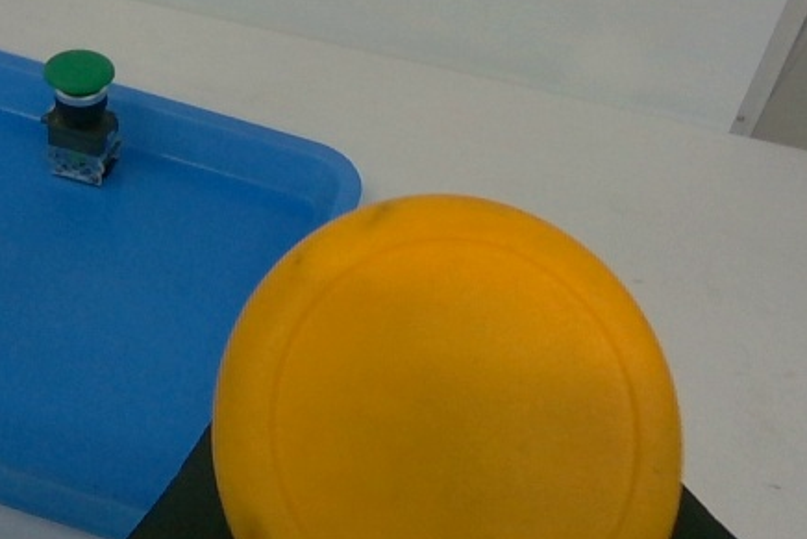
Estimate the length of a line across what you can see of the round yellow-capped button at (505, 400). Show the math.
True size: about 4.0 cm
Endpoints: (215, 400), (676, 400)
Size in pixels = 676 - 215 = 461 px
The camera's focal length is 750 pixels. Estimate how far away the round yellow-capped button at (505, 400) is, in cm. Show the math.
Distance from the camera = focal length * true size / size in pixels = 750 * 4.0 / 461 = 6.5 cm
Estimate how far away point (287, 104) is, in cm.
53.9
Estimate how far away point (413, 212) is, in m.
0.07
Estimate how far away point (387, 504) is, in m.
0.06
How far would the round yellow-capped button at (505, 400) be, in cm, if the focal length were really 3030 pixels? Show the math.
Distance from the camera = focal length * true size / size in pixels = 3030 * 4.0 / 461 = 26.3 cm
